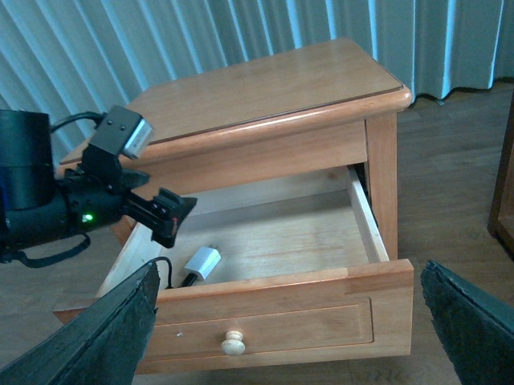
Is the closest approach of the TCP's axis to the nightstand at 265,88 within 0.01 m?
No.
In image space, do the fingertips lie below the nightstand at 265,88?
Yes.
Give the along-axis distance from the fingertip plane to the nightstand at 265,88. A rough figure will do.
Roughly 44 cm ahead of the tips.
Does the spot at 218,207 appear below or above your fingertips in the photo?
The spot at 218,207 appears above the fingertips in the photo.
